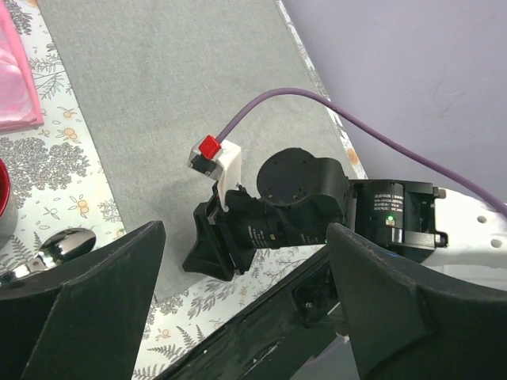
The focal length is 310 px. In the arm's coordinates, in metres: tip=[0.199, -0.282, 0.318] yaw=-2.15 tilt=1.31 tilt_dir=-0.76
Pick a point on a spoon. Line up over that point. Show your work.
Spoon: at (71, 243)
Spot straight below the gripper: (110, 279)
Offset right in the picture ≈ -0.052 m
Offset up in the picture ≈ 0.032 m
Picture right, in the arm's axes = (cos(yaw), sin(yaw)) = (cos(-2.15), sin(-2.15)) = (-0.547, -0.837)
Picture up, in the arm's axes = (-sin(yaw), cos(yaw)) = (0.837, -0.547)
Move = offset right × picture right + offset up × picture up = -0.052 × (-0.547, -0.837) + 0.032 × (0.837, -0.547) = (0.055, 0.026) m
Target = tip + move = (0.199, -0.282) + (0.055, 0.026) = (0.254, -0.256) m
Distance to move = √(0.055² + 0.026²) = 0.061 m
Lined up already (within 0.02 m)? 0.061 ≥ 0.02, so no
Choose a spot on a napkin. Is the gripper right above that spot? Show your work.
Napkin: at (20, 106)
Spot straight below the gripper: (110, 279)
Offset right in the picture ≈ -0.134 m
Offset up in the picture ≈ 0.183 m
Picture right, in the arm's axes = (cos(yaw), sin(yaw)) = (cos(-2.15), sin(-2.15)) = (-0.547, -0.837)
Picture up, in the arm's axes = (-sin(yaw), cos(yaw)) = (0.837, -0.547)
Move = offset right × picture right + offset up × picture up = -0.134 × (-0.547, -0.837) + 0.183 × (0.837, -0.547) = (0.226, 0.012) m
Target = tip + move = (0.199, -0.282) + (0.226, 0.012) = (0.425, -0.270) m
Distance to move = √(0.226² + 0.012²) = 0.226 m
Lined up (within 0.02 m)? 0.226 ≥ 0.02, so no
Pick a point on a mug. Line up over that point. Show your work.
Mug: at (11, 205)
Spot straight below the gripper: (110, 279)
Offset right in the picture ≈ -0.109 m
Offset up in the picture ≈ 0.050 m
Picture right, in the arm's axes = (cos(yaw), sin(yaw)) = (cos(-2.15), sin(-2.15)) = (-0.547, -0.837)
Picture up, in the arm's axes = (-sin(yaw), cos(yaw)) = (0.837, -0.547)
Move = offset right × picture right + offset up × picture up = -0.109 × (-0.547, -0.837) + 0.050 × (0.837, -0.547) = (0.101, 0.064) m
Target = tip + move = (0.199, -0.282) + (0.101, 0.064) = (0.300, -0.218) m
Distance to move = √(0.101² + 0.064²) = 0.120 m
Lined up already (within 0.02 m)? 0.120 ≥ 0.02, so no
